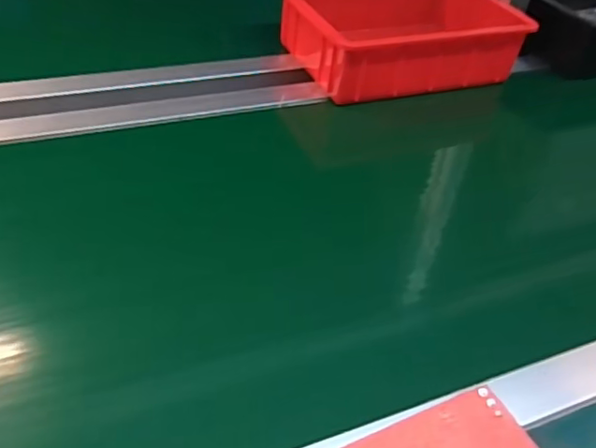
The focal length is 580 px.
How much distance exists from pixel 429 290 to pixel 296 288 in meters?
0.660

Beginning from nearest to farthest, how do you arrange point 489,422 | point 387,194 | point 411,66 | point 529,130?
point 489,422 → point 411,66 → point 387,194 → point 529,130

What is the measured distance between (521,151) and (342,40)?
0.794m

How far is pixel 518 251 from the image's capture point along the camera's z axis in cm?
148.5

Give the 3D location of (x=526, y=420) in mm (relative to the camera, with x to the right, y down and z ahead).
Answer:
(166, 142, 434)

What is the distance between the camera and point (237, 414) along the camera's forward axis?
0.849m

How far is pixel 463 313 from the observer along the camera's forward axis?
151.0 cm

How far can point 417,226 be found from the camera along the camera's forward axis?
42.31 inches

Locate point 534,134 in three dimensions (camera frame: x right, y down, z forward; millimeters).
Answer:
(522, -198, 1301)

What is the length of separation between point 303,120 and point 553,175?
2.718 ft

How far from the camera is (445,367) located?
4.898 ft

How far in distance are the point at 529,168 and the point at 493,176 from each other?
7.9 centimetres

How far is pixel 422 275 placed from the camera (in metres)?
1.136

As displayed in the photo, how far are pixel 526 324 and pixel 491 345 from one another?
0.109 meters

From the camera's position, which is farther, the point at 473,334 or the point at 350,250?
the point at 473,334

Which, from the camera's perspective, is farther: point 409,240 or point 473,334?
point 473,334

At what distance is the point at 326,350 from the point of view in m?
0.947

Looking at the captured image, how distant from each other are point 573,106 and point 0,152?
1.091 meters

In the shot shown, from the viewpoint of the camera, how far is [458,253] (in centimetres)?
148.0

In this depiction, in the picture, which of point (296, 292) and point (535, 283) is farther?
point (535, 283)

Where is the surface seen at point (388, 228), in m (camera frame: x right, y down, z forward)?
(0.161, 0.007, 1.041)

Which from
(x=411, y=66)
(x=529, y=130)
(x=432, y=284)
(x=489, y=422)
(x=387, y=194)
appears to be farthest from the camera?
(x=432, y=284)

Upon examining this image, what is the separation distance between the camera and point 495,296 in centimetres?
151.8
